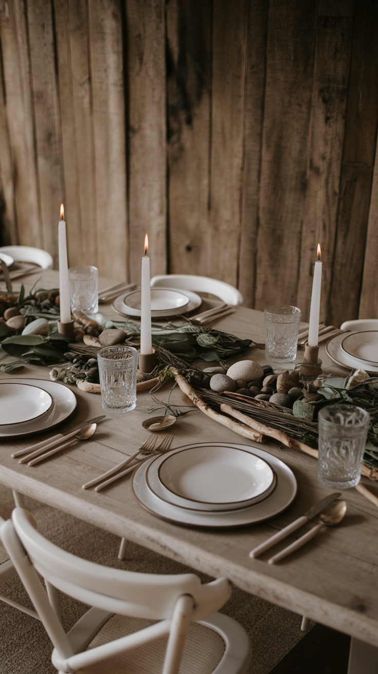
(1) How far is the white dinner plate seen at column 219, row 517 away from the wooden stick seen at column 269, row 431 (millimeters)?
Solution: 269 millimeters
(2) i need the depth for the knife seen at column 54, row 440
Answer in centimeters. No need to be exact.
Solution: 173 centimeters
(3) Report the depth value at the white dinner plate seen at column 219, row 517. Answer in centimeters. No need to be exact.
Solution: 150 centimeters
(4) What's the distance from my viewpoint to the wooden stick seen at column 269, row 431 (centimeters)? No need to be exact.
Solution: 172 centimeters
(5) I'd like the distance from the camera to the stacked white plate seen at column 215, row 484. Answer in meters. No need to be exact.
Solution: 1.59 meters
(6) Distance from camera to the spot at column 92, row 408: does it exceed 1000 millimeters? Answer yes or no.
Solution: yes
